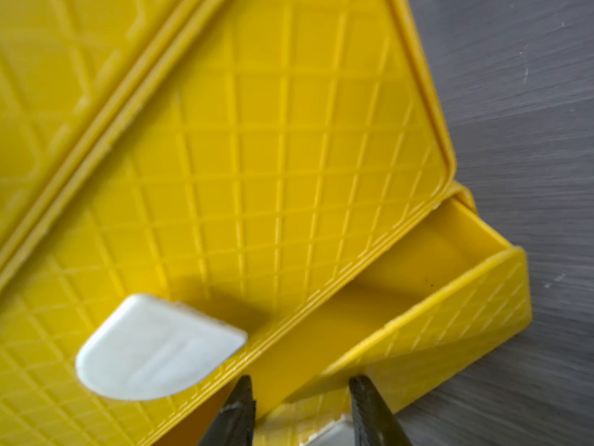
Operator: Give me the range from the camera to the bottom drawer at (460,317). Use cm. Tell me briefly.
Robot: It's 8.8 centimetres away.
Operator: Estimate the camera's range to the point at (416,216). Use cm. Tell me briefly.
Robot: Estimated at 8.2 centimetres.
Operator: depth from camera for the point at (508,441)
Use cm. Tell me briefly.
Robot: I'd say 9.8 centimetres.
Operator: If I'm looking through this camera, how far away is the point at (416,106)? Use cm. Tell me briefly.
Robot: I'd estimate 6.4 centimetres.
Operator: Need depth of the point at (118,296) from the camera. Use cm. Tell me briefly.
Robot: The camera is 6.9 centimetres from the point at (118,296).
